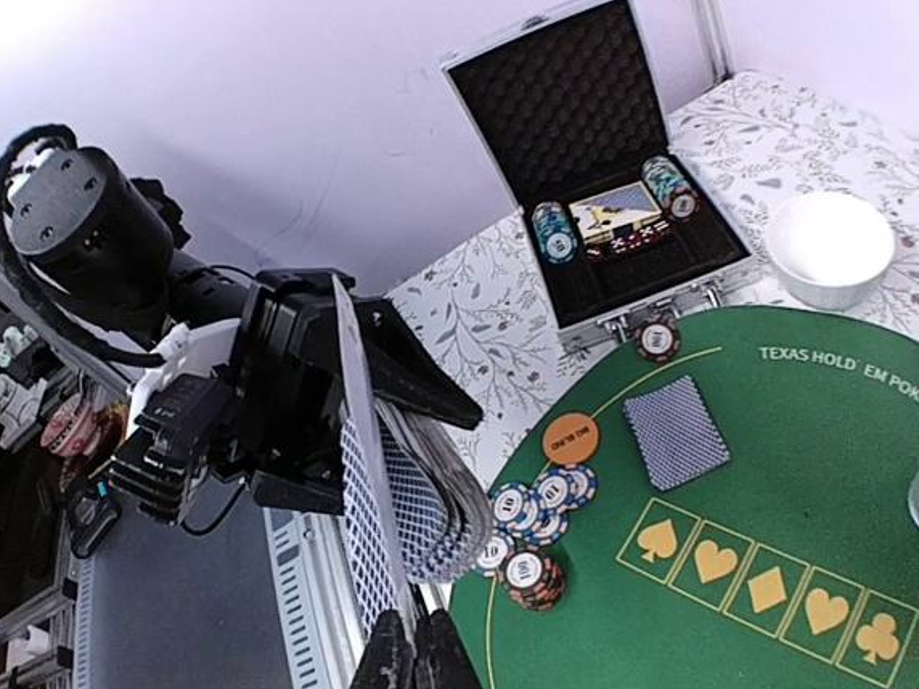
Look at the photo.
hey which is further back, the orange disc or the open foam-lined case open foam-lined case
What gripper opening do I need for the orange disc in centimetres? Number only. 4.8
How much distance separates the camera from the deck in centimetres? Number only. 17.5
